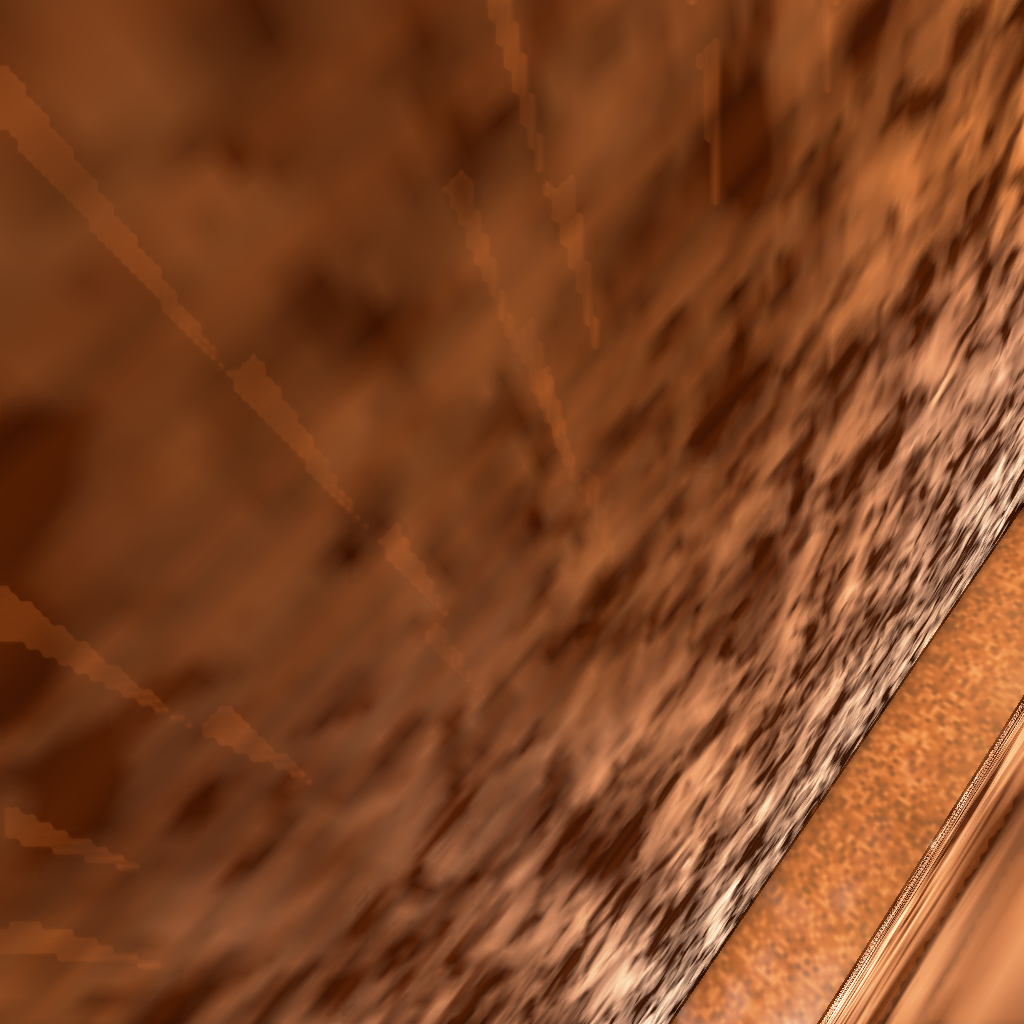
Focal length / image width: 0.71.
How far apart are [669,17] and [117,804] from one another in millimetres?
168

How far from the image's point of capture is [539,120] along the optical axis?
0.123 metres

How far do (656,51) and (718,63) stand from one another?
21 millimetres

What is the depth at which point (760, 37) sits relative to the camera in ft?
0.505

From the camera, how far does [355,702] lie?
157mm

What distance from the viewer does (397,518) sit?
0.141 metres

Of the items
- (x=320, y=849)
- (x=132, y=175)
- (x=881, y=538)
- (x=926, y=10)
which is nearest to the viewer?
(x=132, y=175)

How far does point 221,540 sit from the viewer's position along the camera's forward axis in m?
0.116

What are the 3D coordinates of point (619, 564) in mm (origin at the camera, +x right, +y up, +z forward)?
(31, -15, 215)

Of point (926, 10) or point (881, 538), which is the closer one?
point (926, 10)

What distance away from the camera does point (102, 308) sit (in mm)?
89

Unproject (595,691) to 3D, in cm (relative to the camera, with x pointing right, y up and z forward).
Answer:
(2.7, -5.9, 24.3)

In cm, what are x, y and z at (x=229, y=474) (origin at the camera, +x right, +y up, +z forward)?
(-4.3, 0.6, 11.2)

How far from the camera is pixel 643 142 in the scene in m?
0.143

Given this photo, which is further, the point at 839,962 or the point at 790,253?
the point at 839,962

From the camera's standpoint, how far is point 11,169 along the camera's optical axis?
7.8 centimetres

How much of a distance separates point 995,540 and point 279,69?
949 millimetres

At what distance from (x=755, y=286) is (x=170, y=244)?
0.506ft

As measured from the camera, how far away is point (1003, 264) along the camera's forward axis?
359 millimetres

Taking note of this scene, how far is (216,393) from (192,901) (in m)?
0.107

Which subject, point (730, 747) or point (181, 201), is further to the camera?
point (730, 747)

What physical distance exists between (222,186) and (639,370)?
10.8cm

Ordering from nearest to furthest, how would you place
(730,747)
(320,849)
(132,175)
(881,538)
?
(132,175)
(320,849)
(730,747)
(881,538)
